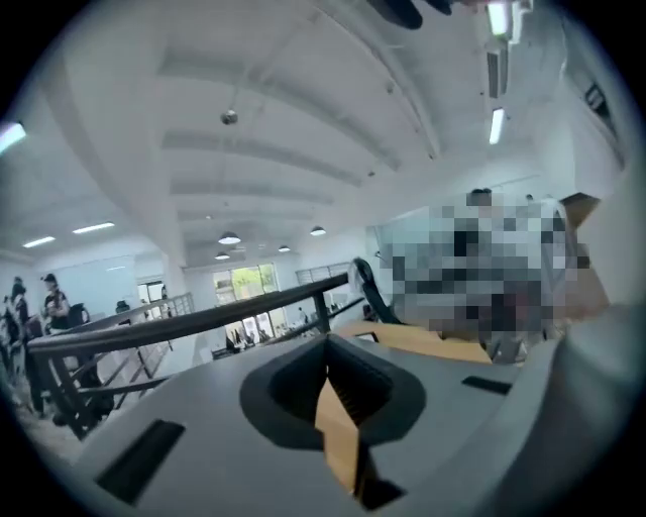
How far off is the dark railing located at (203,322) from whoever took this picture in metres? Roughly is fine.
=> 0.5
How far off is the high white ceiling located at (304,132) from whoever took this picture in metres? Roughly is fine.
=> 2.4
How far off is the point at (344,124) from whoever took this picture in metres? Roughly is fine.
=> 2.3
